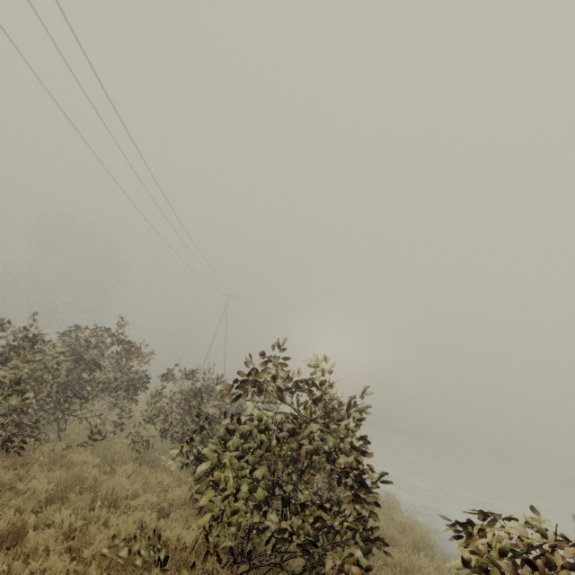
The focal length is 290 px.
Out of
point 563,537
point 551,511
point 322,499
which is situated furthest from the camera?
point 551,511

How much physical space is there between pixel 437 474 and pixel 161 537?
2565 centimetres

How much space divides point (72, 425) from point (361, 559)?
1012 centimetres

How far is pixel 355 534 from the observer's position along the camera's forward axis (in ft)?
14.5

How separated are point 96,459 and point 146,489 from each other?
2.00 meters

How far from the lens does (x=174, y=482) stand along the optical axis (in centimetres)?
727

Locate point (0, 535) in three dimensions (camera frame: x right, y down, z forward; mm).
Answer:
(-4368, 3780, 4375)

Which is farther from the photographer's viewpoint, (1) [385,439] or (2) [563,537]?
(1) [385,439]

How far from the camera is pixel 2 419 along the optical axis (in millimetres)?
5812

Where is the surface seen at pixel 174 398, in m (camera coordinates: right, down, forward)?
(-3.34, 3.29, 8.52)

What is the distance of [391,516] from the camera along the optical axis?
348 inches

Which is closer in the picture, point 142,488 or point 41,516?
point 41,516

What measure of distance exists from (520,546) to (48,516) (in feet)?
22.5

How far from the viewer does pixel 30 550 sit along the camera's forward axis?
4.29 m

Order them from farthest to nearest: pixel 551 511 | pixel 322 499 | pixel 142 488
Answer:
pixel 551 511, pixel 142 488, pixel 322 499

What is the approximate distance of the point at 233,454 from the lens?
11.7 ft

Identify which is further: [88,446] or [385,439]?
[385,439]

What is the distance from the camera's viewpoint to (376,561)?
241 inches

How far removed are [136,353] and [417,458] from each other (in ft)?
106

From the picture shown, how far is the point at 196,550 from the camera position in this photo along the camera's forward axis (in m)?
5.33

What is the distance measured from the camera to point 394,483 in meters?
15.5

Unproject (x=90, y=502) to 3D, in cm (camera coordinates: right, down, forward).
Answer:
(-424, 463, 618)
